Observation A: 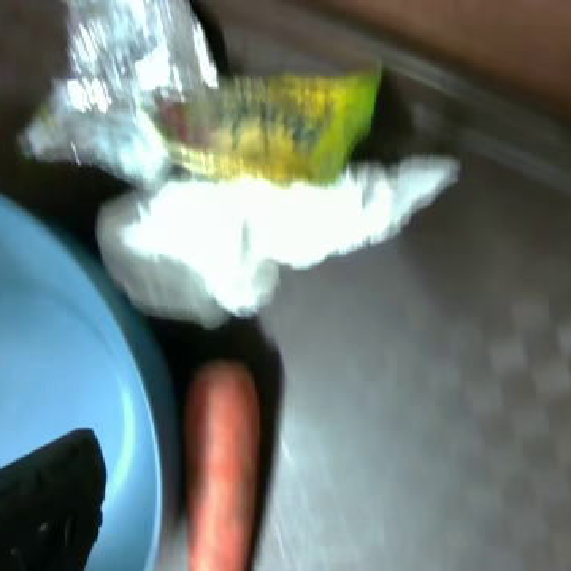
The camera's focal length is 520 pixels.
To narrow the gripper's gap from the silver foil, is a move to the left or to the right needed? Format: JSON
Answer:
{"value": "left"}
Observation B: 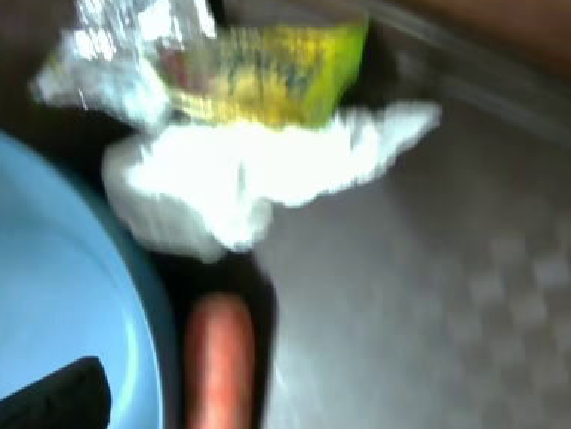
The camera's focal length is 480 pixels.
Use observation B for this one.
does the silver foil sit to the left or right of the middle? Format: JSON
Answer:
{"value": "left"}
